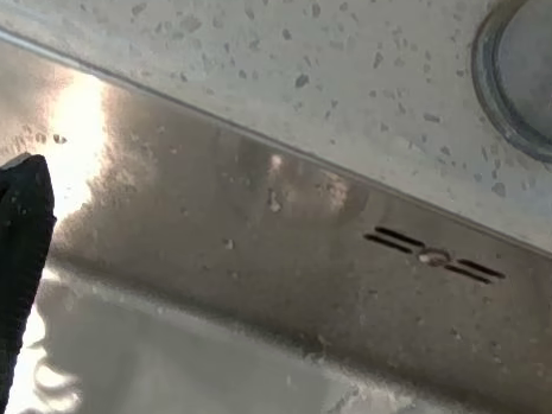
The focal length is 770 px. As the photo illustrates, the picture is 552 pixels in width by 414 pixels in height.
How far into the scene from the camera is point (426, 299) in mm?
298

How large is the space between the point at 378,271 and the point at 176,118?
0.108 metres

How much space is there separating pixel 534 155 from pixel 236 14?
99 millimetres

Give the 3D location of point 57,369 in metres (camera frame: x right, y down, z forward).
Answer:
(-0.111, 0.082, 0.391)

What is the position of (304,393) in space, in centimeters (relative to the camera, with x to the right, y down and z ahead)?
(1.5, 10.1, 42.0)

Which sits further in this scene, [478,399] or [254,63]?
[478,399]

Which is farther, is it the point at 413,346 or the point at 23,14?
the point at 413,346

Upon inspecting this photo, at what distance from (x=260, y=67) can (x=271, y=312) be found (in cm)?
19.1

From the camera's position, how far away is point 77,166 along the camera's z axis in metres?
0.263

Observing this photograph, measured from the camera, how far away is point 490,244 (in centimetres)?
23.6

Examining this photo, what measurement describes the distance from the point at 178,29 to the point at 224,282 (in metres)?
0.167

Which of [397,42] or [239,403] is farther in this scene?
[239,403]

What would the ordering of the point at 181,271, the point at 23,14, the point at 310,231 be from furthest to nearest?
the point at 181,271 → the point at 310,231 → the point at 23,14

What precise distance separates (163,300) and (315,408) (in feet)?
0.334

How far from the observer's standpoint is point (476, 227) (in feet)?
0.747

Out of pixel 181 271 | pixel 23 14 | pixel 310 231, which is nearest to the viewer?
pixel 23 14

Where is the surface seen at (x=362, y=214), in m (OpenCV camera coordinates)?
(0.026, 0.002, 0.237)

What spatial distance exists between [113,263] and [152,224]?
77 millimetres

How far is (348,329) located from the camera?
1.203 ft

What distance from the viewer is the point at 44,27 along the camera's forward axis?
0.190 m

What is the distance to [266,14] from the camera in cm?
21.4

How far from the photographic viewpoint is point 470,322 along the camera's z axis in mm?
311

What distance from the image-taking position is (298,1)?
219 mm
